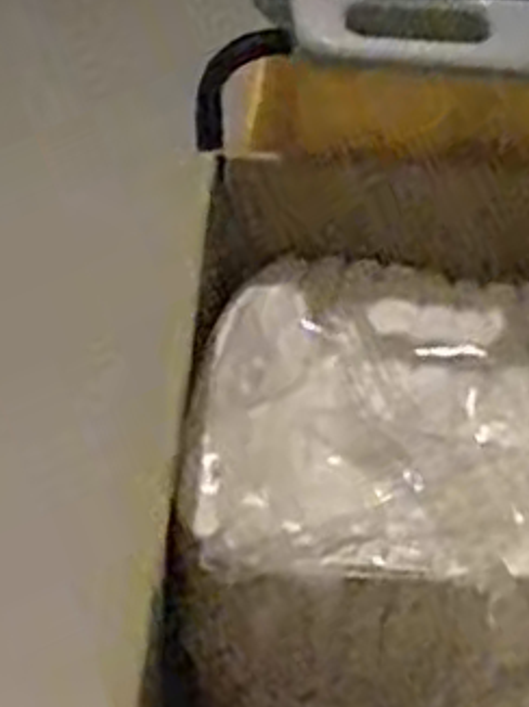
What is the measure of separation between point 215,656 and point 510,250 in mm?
489

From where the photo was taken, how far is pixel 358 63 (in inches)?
42.70

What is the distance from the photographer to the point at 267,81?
1.150 meters

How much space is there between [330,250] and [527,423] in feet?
1.020

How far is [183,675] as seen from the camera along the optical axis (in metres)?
1.280

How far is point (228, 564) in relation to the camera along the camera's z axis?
0.969 metres

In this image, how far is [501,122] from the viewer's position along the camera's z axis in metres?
1.187

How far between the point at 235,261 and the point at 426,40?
348mm

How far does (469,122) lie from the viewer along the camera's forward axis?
3.898 feet

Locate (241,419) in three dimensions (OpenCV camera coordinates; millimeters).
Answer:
(-19, 55, 1103)

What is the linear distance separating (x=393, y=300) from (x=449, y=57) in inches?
11.27

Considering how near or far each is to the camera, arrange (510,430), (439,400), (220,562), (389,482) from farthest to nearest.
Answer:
(439,400), (510,430), (220,562), (389,482)

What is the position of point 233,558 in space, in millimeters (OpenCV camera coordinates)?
(-23, 151, 969)

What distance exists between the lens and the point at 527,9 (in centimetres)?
104.2

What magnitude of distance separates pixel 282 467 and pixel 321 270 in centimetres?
27.2

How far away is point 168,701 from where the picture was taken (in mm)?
1278

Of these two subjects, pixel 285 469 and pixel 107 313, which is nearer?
pixel 285 469

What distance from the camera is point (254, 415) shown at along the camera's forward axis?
1.084 metres

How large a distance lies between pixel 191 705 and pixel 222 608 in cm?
10.1

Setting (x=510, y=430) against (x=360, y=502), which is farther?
(x=510, y=430)

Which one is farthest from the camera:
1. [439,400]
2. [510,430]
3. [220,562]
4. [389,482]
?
[439,400]

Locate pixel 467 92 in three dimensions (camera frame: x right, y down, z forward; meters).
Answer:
(0.188, -0.242, 1.168)
